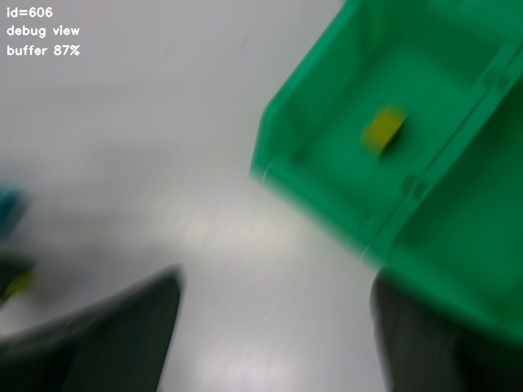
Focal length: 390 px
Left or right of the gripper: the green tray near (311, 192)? right
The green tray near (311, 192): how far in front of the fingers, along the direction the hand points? 14.3cm
